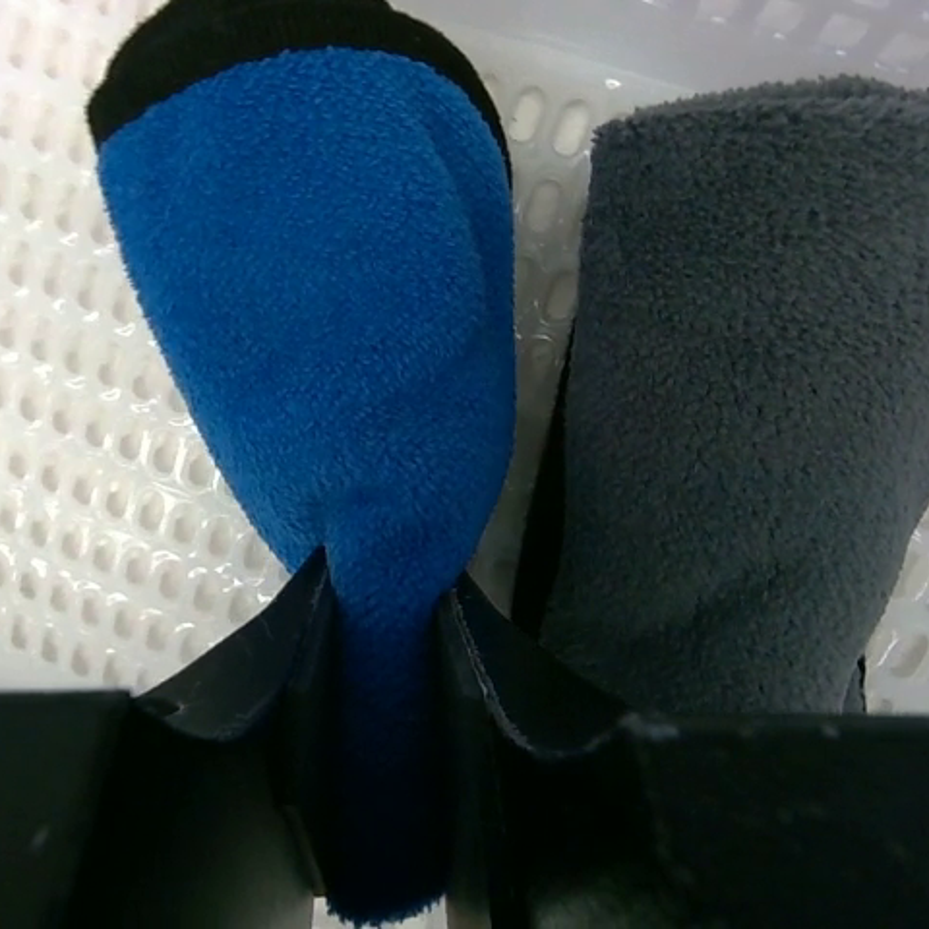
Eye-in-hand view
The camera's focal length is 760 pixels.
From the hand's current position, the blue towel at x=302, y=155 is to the left.
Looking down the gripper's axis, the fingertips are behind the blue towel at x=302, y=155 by 3 centimetres.
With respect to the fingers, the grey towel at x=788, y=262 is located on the right.
